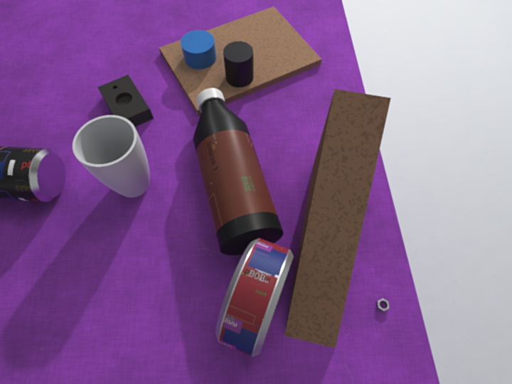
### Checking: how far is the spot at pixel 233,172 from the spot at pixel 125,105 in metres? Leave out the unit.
0.178

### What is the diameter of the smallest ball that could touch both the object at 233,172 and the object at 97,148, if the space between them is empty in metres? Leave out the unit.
0.048

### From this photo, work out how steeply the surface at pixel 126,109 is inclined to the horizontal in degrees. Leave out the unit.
0

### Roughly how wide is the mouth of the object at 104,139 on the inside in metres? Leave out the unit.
0.050

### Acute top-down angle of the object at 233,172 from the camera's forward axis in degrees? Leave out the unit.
16

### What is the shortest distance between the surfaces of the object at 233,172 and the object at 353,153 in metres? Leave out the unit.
0.018

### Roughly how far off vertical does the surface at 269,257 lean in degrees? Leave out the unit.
59

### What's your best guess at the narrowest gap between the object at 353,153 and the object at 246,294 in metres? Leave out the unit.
0.006

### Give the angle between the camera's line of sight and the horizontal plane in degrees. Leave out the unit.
63

